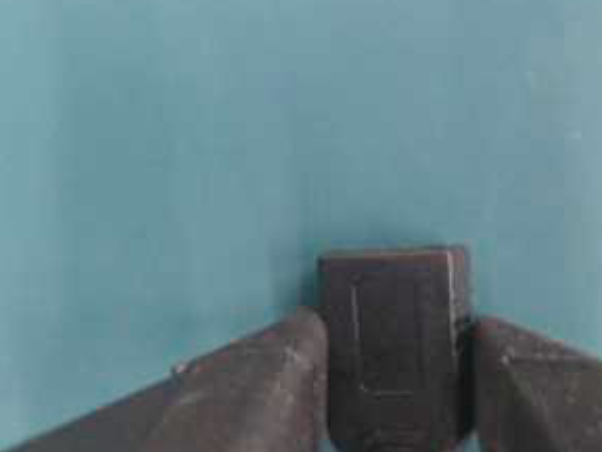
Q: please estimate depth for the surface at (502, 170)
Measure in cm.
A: 16 cm
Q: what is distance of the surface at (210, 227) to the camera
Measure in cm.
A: 17 cm
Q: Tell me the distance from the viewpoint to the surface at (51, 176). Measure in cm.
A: 17 cm
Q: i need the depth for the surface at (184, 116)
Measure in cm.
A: 17 cm
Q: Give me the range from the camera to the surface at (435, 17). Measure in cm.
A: 16 cm
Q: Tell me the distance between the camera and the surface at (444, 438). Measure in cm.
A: 16 cm
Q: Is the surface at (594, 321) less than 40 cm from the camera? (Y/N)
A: Y
